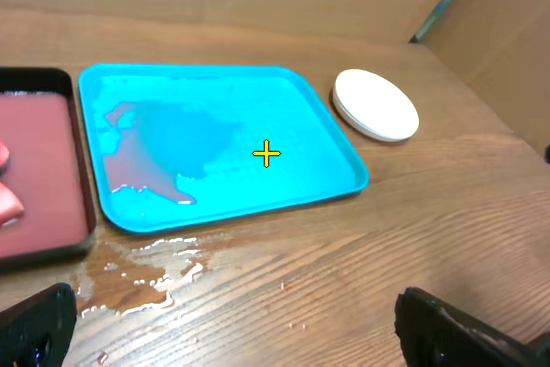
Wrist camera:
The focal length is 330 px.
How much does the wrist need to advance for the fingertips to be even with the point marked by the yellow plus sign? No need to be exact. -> approx. 42 centimeters
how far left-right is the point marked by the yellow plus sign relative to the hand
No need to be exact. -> right: 5 centimeters
